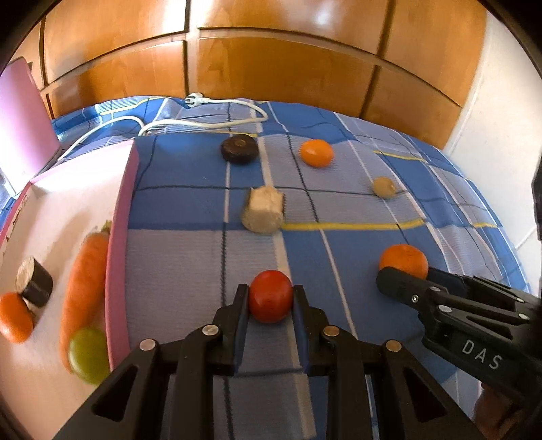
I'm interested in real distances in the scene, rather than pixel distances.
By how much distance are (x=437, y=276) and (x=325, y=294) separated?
9.2 centimetres

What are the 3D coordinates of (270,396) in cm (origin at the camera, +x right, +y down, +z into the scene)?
(0.1, 8.5, 8.6)

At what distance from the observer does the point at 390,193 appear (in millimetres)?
198

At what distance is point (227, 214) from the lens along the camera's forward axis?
166 mm

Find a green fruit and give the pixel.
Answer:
(89,355)

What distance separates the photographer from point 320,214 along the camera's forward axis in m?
0.179

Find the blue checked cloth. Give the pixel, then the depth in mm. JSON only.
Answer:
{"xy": [190, 183], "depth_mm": 183}

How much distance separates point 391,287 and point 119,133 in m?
0.377

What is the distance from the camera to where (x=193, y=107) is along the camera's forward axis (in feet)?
1.054

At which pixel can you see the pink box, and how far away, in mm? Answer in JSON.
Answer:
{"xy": [119, 237], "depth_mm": 114}

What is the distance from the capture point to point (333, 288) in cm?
13.5

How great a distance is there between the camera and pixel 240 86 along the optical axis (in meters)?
0.323

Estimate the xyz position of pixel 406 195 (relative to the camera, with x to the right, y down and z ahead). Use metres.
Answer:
(0.164, -0.048, 0.207)

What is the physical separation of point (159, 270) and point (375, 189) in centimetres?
22.1

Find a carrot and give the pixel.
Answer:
(85, 281)

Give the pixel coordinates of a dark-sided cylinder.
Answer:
(34, 284)

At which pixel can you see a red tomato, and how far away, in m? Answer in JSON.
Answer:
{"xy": [270, 300], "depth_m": 0.105}

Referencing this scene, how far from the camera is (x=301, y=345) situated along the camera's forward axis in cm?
7.7

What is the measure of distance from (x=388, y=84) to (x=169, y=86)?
1.542 ft

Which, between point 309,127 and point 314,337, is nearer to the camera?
point 314,337

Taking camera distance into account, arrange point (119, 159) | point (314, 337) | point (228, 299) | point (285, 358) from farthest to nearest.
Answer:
1. point (119, 159)
2. point (228, 299)
3. point (285, 358)
4. point (314, 337)

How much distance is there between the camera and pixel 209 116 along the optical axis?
0.843ft

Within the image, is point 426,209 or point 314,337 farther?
point 426,209
